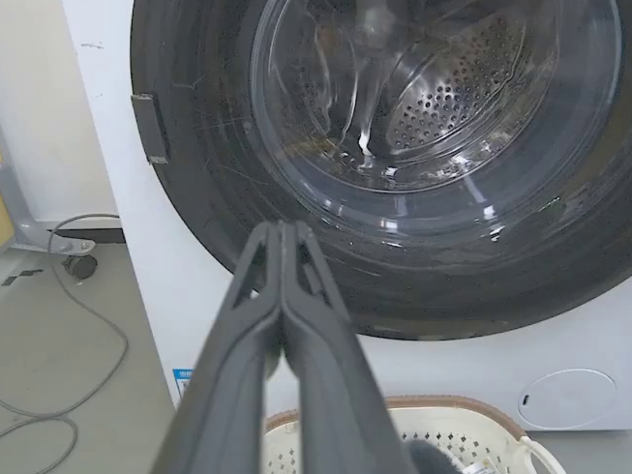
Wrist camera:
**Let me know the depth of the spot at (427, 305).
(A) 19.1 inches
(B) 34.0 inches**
A

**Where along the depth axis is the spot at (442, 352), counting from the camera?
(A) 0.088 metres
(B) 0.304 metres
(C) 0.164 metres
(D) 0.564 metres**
D

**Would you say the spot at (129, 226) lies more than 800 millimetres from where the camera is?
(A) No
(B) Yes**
A

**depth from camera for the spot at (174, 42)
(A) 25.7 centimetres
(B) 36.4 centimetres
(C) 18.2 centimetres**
B

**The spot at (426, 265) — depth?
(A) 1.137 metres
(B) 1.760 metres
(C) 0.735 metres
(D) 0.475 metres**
D

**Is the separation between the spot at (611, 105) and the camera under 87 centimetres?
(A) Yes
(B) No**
A

